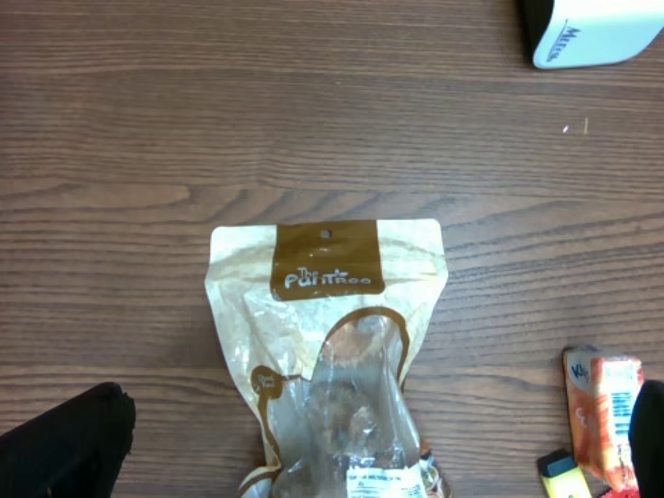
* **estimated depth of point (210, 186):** 32.0 cm
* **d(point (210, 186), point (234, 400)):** 14.5 cm
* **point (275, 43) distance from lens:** 33.7 cm
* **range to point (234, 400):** 29.7 cm
